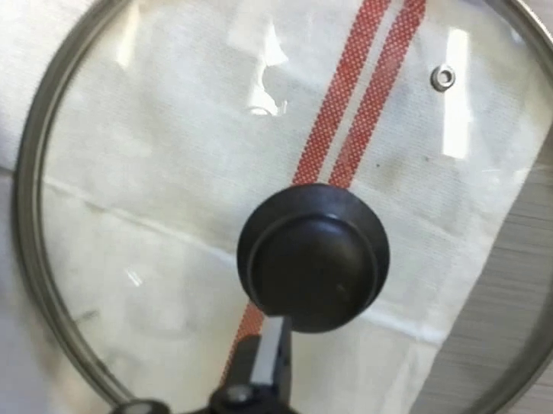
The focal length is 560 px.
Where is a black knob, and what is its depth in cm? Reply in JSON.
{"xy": [314, 255], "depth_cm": 19.4}
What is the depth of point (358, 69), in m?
0.231
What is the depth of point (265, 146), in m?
0.240
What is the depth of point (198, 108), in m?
0.235
